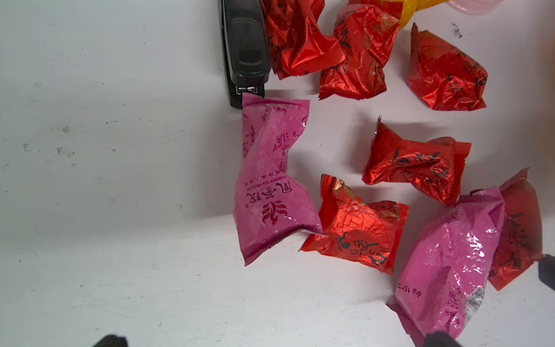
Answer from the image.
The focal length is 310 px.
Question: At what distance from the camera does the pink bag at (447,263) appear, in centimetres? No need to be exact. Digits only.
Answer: 21

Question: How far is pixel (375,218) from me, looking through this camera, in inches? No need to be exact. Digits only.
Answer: 8

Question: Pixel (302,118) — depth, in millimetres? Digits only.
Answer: 232

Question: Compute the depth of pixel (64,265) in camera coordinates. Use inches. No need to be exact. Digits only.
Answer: 8

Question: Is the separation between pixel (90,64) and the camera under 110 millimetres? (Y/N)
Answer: N

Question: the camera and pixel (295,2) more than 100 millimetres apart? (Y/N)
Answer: Y

